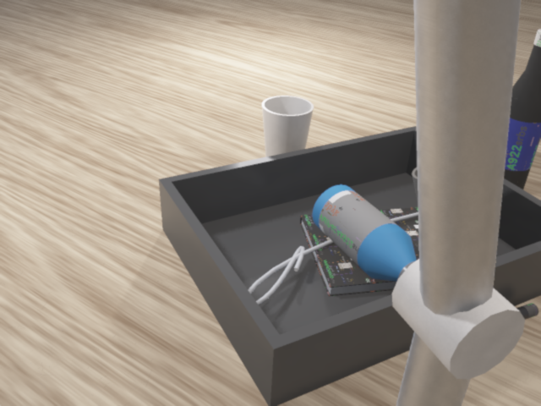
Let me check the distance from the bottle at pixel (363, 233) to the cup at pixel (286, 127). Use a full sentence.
The 3D distance between the bottle at pixel (363, 233) and the cup at pixel (286, 127) comes to 24 centimeters.
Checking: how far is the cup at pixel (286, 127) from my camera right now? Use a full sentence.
The camera depth at the cup at pixel (286, 127) is 77 centimeters.
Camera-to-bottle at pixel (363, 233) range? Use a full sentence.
The bottle at pixel (363, 233) appears at a camera distance of 59 centimeters.
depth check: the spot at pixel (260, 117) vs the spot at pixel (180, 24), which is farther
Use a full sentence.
When the spot at pixel (260, 117) and the spot at pixel (180, 24) are compared by camera distance, the farther is the spot at pixel (180, 24).
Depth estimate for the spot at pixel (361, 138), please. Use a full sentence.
Measured from the camera, the spot at pixel (361, 138) is 79 centimeters away.
